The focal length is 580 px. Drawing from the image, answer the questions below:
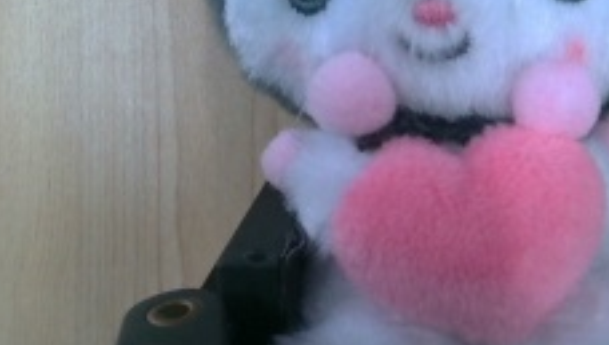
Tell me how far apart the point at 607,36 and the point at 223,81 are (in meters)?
0.10

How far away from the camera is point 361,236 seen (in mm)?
68

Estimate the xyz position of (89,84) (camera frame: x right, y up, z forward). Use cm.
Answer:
(-5.3, 2.2, 15.8)

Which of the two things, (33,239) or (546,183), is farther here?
(33,239)

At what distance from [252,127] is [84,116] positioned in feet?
0.14

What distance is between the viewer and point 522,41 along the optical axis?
0.07 metres

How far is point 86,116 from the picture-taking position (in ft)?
0.52

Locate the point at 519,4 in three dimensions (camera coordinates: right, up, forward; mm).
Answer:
(25, 20, 64)

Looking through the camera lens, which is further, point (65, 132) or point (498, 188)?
point (65, 132)

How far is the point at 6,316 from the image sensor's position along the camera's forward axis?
0.524 ft

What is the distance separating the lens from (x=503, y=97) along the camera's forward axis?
0.07 m

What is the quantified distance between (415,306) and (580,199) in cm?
2.3

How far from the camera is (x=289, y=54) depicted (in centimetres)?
7.6

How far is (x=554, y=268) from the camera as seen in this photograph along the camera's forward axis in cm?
6.2

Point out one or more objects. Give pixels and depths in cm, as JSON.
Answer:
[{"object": "small plush toy", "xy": [447, 161], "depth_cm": 6.7}]

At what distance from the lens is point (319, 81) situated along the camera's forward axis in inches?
2.86
